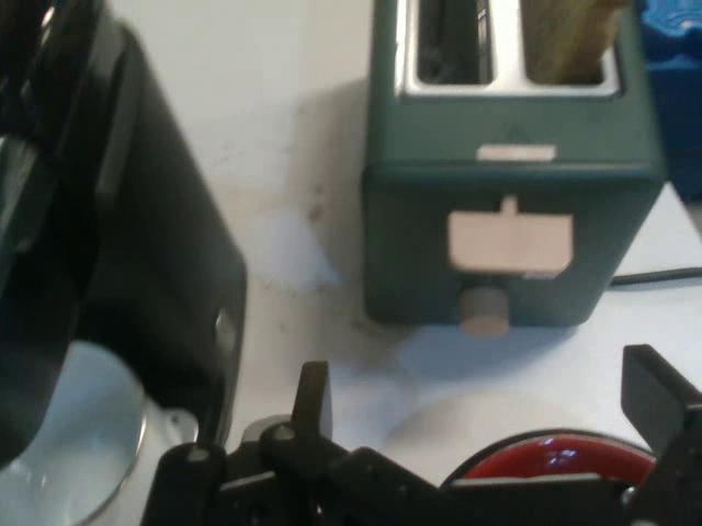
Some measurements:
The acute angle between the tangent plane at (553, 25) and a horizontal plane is 81°.
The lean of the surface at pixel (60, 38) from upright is 34°.
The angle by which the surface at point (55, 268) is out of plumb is 2°.
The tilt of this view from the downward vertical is 30°.
